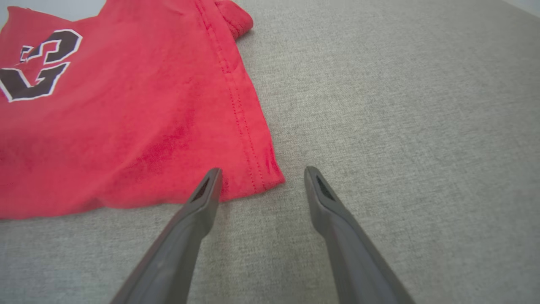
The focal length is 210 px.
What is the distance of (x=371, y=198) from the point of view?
4.08 inches

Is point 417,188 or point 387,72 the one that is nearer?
point 417,188

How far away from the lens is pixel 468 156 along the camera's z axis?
0.352 ft

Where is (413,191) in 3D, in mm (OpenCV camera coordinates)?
(73, 21, 103)

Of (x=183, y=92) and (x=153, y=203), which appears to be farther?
(x=183, y=92)

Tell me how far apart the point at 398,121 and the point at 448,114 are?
0.101ft

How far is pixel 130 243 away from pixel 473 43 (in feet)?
0.89

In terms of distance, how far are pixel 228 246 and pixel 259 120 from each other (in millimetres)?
70

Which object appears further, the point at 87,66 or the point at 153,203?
the point at 87,66

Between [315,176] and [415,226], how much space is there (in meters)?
0.05

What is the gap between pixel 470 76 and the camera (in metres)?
0.13

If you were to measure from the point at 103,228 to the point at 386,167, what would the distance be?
0.15 metres

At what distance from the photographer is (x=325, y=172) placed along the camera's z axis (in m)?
0.11

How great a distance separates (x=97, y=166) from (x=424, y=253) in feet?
0.57

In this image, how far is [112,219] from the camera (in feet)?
0.36

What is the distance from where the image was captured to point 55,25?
190 mm

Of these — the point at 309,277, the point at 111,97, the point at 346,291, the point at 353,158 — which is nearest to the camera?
the point at 346,291

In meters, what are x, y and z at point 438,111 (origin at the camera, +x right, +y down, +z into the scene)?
(0.101, -0.023, 0.122)

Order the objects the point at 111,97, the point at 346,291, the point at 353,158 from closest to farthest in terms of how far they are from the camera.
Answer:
the point at 346,291 < the point at 353,158 < the point at 111,97

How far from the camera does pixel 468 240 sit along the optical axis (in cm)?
9.1

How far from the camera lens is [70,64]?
15.8cm

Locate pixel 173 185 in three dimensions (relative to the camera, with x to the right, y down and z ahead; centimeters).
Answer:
(-5.0, 1.9, 10.9)

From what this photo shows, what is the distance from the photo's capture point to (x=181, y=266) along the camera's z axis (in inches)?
2.55
